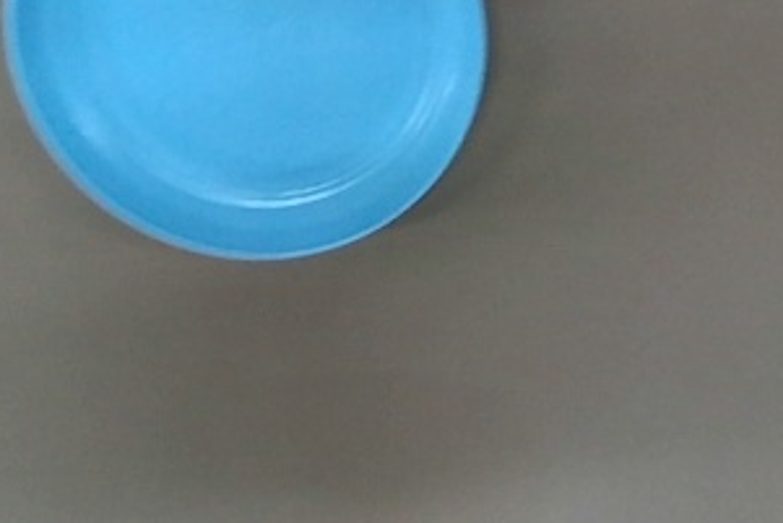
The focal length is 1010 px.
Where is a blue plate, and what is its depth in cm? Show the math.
Location: (245, 19)
Edges: (3, 28), (485, 28)
Size in the image = 485 - 3 = 482 px
Actual size ~ 19.7 cm
Distance from the camera = focal length * actual size / size in the image = 1010 * 19.7 / 482 = 41.3 cm
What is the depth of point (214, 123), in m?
0.450
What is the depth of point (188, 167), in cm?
45.6
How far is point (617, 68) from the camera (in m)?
0.460
